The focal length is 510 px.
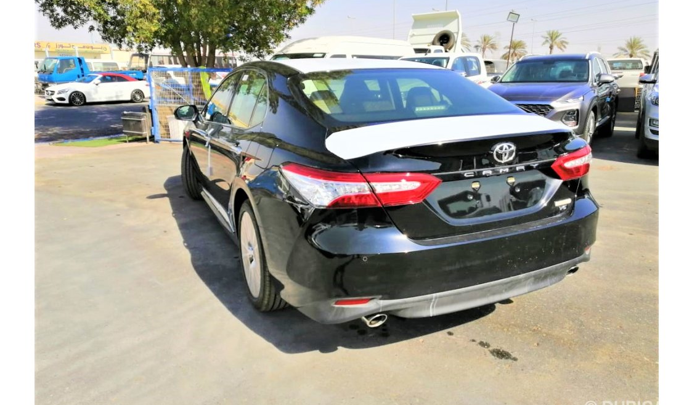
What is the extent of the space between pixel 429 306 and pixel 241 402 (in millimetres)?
1031

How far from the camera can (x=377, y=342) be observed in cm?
301

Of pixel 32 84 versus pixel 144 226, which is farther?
pixel 144 226

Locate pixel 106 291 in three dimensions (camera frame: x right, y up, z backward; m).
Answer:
(-1.75, -0.65, -3.73)

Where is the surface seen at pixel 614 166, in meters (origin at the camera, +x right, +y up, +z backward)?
(4.25, 0.57, -8.03)

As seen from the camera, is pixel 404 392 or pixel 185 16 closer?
pixel 404 392

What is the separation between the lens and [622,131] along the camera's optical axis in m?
12.1

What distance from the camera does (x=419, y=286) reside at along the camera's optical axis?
2.42m

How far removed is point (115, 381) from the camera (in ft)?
8.81

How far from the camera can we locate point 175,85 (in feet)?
35.9

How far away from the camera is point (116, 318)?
334cm

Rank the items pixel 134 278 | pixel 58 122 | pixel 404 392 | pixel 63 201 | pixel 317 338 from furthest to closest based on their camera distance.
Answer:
pixel 58 122 > pixel 63 201 > pixel 134 278 > pixel 317 338 > pixel 404 392

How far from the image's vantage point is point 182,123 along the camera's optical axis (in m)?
11.1

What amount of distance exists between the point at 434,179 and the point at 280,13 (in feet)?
35.2

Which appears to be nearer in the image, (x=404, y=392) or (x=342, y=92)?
(x=404, y=392)

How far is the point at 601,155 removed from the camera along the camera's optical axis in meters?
9.04

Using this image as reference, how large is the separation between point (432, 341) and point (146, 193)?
15.8 feet

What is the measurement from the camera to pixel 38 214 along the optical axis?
222 inches

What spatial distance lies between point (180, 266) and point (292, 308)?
1.26 m

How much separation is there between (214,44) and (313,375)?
10700mm

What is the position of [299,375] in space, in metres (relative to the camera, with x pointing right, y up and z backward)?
(-0.25, -0.92, -2.70)

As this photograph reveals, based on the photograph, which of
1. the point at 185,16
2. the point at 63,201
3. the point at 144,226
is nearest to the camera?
the point at 144,226

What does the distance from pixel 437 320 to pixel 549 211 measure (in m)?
1.01
